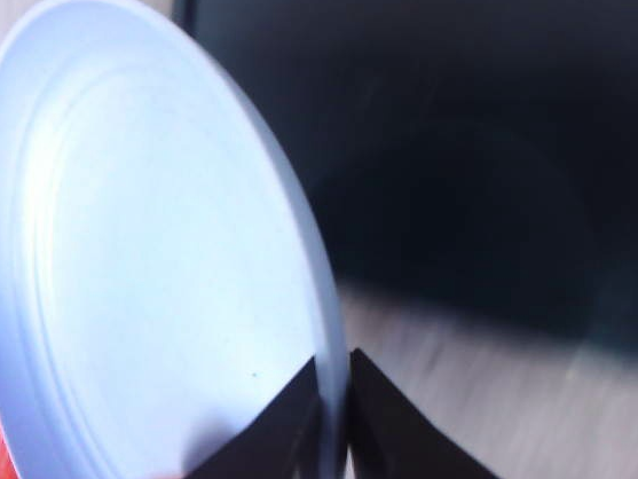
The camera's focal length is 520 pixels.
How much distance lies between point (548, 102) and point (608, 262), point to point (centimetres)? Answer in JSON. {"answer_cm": 5.5}
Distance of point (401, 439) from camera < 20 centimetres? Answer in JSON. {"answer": true}
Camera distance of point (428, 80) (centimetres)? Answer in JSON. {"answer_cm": 19.4}
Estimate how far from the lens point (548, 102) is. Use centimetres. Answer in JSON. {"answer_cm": 16.8}
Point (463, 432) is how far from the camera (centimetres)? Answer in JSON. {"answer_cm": 19.5}
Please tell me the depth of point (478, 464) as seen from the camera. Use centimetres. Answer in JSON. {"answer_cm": 7.4}
